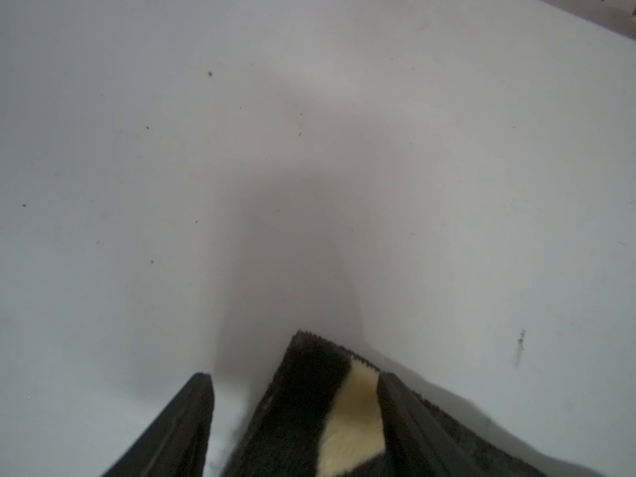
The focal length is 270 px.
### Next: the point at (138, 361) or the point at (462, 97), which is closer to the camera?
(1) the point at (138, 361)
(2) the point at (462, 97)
1

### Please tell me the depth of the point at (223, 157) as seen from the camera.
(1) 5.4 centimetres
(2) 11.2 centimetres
2

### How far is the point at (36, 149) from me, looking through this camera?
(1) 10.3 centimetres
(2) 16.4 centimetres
1

